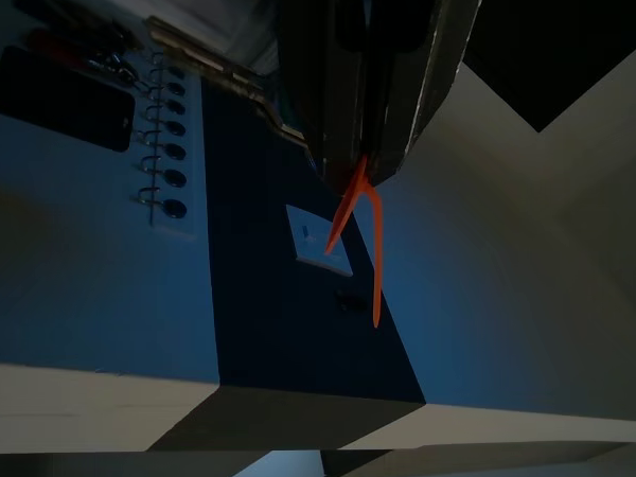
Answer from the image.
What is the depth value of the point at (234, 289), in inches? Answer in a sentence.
The depth is 15.7 inches.
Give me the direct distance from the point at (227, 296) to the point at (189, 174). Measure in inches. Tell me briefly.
Around 5.8 inches.
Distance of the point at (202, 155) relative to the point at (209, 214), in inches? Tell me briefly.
Approximately 3.5 inches.
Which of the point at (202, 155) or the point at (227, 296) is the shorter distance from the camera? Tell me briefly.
Should be the point at (227, 296).
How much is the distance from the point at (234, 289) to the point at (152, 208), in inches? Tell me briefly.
4.2 inches or so.
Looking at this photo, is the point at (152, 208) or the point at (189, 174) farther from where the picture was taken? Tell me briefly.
The point at (189, 174), by depth.
